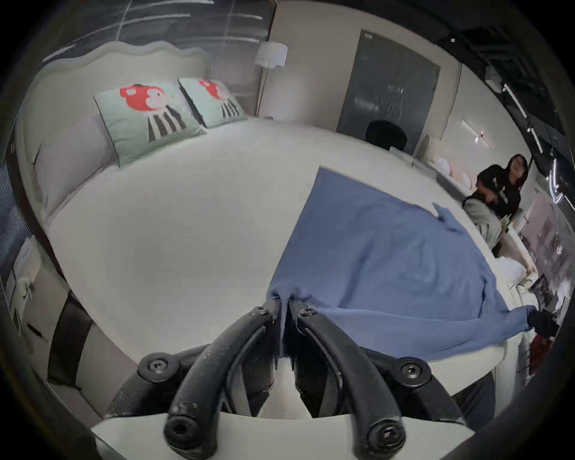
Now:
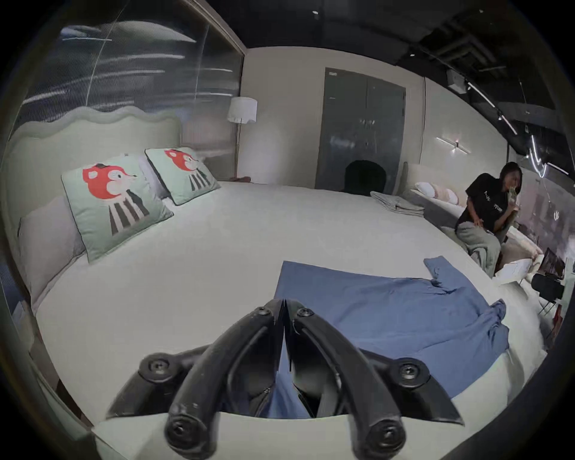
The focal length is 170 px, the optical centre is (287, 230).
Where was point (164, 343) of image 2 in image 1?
[210, 204]
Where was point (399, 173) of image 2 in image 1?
[420, 143]
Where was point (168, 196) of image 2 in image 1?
[200, 119]
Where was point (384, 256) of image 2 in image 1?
[399, 187]
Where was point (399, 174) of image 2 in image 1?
[419, 144]
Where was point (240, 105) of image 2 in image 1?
[270, 50]
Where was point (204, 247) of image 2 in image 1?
[244, 151]
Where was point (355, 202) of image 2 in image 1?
[375, 151]
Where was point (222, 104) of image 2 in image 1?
[250, 49]
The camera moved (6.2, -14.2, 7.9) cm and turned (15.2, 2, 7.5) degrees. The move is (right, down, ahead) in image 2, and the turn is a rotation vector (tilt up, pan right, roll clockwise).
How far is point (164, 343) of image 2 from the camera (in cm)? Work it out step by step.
Same point in image 1: (210, 204)
Lens distortion: too large to triangulate
Estimated depth ≈ 19.3 cm
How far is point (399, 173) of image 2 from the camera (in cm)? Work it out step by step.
Same point in image 1: (420, 143)
Lens distortion: too large to triangulate
Estimated depth ≈ 245.8 cm
